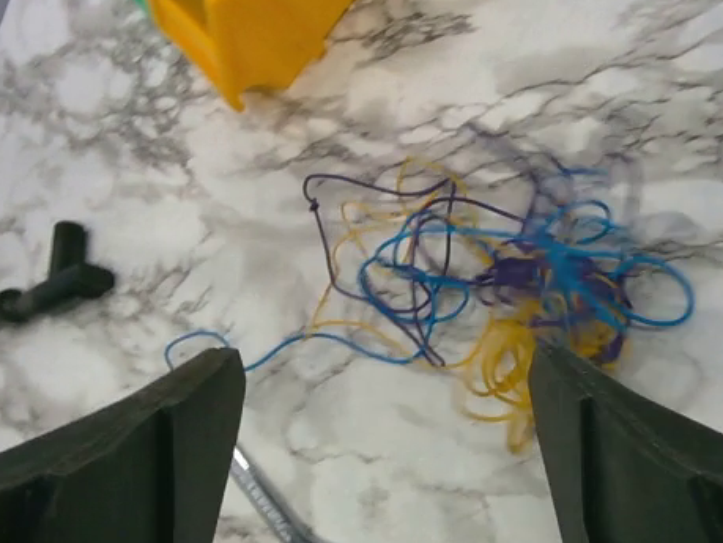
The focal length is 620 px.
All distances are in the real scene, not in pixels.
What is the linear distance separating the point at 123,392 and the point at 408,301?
20.7 cm

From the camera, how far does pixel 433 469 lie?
26.4cm

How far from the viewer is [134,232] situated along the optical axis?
1.408 ft

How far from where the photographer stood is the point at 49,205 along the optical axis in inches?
19.79

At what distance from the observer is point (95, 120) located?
0.50m

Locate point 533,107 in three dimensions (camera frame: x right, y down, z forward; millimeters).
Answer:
(79, -76, 281)

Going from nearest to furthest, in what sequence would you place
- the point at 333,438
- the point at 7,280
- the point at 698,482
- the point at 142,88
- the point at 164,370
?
the point at 698,482 < the point at 333,438 < the point at 164,370 < the point at 142,88 < the point at 7,280

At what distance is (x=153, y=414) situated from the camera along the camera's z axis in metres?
0.10

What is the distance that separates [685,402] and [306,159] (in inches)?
9.14

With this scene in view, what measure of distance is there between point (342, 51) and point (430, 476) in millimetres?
240

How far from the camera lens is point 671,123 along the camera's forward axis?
9.53 inches

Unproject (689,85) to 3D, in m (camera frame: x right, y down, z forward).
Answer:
(0.134, -0.076, 0.242)

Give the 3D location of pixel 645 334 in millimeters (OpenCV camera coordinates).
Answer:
(109, 24, 228)

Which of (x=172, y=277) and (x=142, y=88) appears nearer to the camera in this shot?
(x=172, y=277)

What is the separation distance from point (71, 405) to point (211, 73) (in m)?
0.24

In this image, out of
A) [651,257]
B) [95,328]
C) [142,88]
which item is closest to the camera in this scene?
[651,257]

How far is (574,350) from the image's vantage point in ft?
0.78

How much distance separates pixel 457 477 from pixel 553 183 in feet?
0.44

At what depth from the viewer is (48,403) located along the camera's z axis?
0.44 m

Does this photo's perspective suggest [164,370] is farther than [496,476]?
Yes

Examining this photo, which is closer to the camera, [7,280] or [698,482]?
[698,482]

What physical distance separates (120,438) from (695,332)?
7.99 inches

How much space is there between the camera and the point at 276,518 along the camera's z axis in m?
0.30
